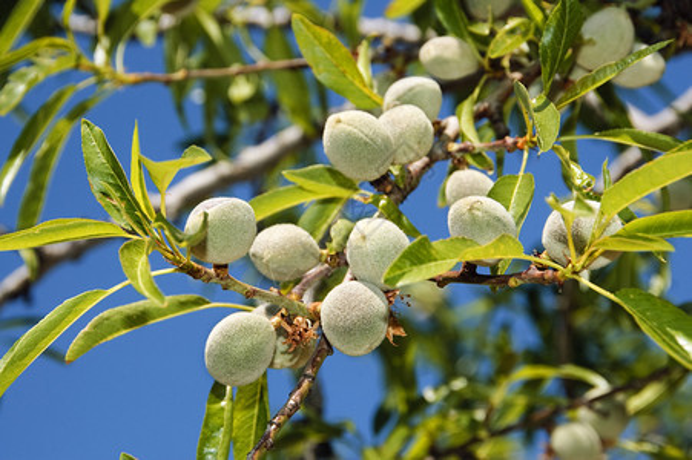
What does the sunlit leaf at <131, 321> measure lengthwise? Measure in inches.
2.7

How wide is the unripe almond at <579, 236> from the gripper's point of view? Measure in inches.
1.0

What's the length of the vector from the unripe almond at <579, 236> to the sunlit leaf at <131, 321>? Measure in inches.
6.9

